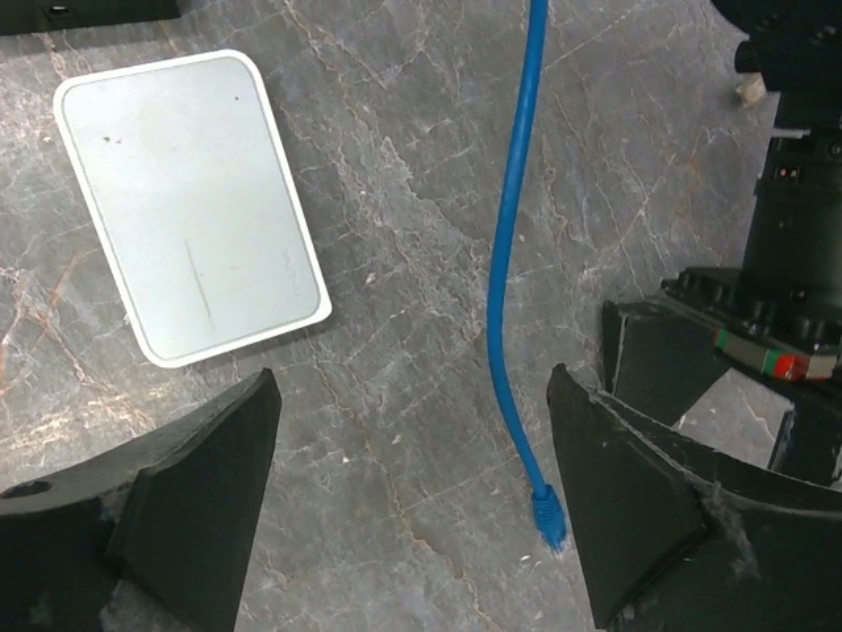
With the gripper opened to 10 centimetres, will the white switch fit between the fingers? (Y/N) Y
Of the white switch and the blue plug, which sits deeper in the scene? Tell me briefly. Farther: the blue plug
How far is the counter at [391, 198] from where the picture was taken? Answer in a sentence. The camera is 25 centimetres from the counter.
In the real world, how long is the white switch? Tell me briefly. close to 10 centimetres
